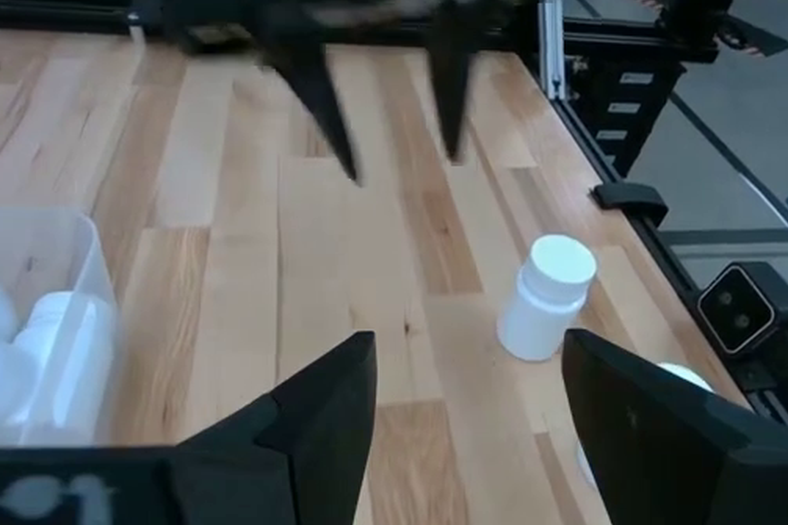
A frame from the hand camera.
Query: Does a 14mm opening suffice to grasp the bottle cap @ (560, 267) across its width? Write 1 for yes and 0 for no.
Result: 0
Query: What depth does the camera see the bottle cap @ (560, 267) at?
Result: 262mm.
